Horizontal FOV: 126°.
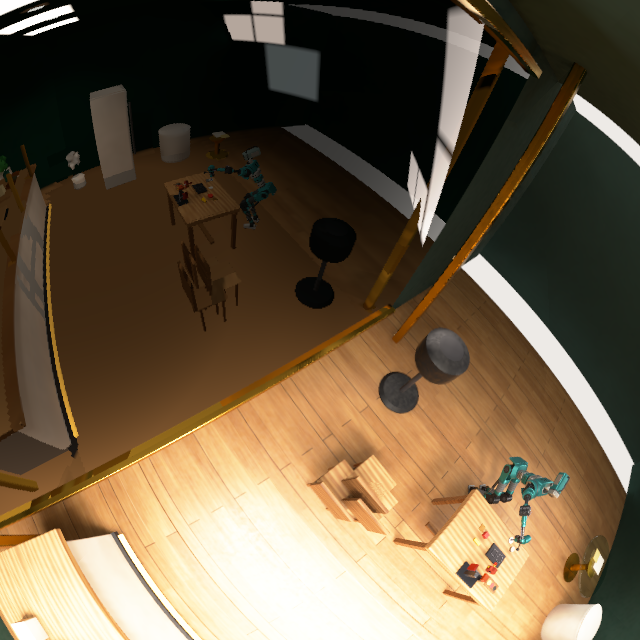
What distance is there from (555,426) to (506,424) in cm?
127.6

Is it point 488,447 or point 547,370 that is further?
point 547,370

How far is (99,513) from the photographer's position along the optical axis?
174.2 centimetres

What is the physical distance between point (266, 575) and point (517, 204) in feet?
21.435

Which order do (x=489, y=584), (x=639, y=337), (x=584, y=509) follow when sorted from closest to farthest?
(x=489, y=584) < (x=584, y=509) < (x=639, y=337)

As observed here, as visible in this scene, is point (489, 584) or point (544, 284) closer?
point (489, 584)

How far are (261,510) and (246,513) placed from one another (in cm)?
14.2

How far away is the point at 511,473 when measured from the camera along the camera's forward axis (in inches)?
84.81

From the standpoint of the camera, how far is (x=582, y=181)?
9.993ft

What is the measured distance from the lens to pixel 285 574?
1.898 metres

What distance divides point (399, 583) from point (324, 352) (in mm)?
2572

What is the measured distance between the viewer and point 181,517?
6.537ft

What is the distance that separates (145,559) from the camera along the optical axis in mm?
1647

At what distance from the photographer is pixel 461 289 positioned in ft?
14.938

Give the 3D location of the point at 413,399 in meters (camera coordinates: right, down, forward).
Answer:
(1.070, 0.909, 3.134)

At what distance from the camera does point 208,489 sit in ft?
7.258

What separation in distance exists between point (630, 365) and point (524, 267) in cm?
306.9

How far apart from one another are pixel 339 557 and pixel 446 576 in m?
1.279

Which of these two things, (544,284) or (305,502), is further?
(544,284)

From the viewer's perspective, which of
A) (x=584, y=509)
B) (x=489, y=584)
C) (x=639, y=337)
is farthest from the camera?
(x=639, y=337)

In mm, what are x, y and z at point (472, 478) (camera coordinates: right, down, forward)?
(1795, 1866, 2752)

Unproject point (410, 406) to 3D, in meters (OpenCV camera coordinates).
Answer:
(1.020, 0.975, 3.078)

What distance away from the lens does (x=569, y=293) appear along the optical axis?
4054 millimetres
